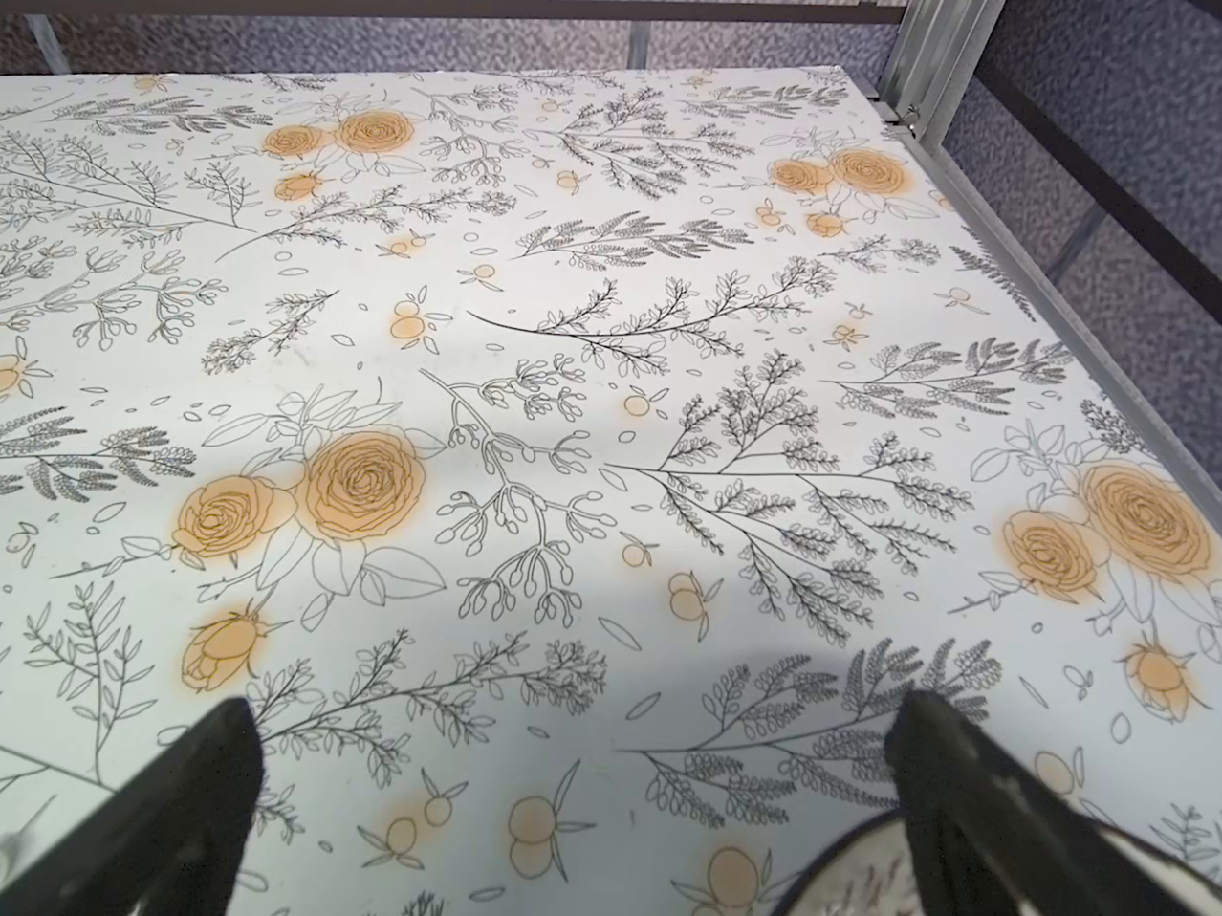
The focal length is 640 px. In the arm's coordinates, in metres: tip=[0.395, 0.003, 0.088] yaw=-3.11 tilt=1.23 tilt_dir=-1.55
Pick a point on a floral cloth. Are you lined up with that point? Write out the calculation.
Floral cloth: pixel (534, 425)
Where the gripper would land, going straight down: (561, 839)
Gap right in the picture ≈ -0.011 m
Gap up in the picture ≈ 0.111 m
Picture right, in the arm's axes = (cos(yaw), sin(yaw)) = (cos(-3.11), sin(-3.11)) = (-1.000, -0.032)
Picture up, in the arm's axes = (-sin(yaw), cos(yaw)) = (0.032, -1.000)
Move = gap right · picture right + gap up · picture up = -0.011 · (-1.000, -0.032) + 0.111 · (0.032, -1.000) = (0.015, -0.111) m
Target = tip + move = (0.395, 0.003) + (0.015, -0.111) = (0.410, -0.108) m
Length of the move = √(0.015² + (-0.111)²) = 0.112 m
Lined up (within 0.02 m)? 0.112 ≥ 0.02, so no
